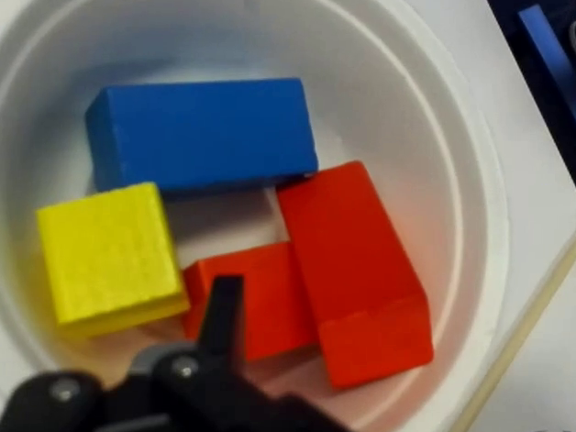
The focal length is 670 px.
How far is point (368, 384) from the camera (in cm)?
18.9
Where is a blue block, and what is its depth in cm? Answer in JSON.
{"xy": [205, 132], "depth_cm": 18.7}
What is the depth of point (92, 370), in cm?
17.2
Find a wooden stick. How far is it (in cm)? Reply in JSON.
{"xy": [524, 332], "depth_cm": 27.1}
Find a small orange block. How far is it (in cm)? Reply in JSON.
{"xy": [271, 304], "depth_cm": 18.4}
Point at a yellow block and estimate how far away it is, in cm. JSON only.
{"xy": [110, 258], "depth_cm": 16.4}
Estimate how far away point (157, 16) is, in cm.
19.2
